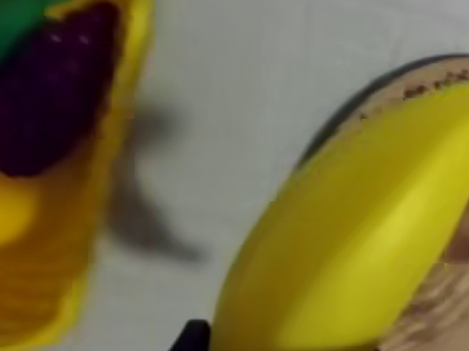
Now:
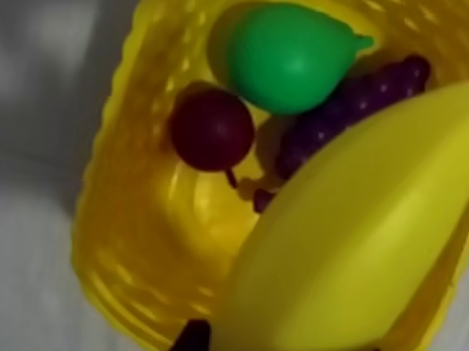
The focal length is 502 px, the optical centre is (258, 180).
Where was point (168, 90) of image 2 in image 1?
out of view
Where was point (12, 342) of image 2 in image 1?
out of view
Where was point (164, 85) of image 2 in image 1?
out of view
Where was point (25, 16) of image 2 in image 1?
out of view
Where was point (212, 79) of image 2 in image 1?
out of view
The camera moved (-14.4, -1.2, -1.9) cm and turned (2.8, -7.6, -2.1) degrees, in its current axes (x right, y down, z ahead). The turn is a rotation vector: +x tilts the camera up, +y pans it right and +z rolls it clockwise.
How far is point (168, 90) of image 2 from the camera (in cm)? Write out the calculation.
Same point in image 1: out of view, so can't triangulate
Depth ≈ 29.6 cm
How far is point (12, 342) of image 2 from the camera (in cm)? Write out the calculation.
Same point in image 1: out of view, so can't triangulate
Depth ≈ 36.3 cm
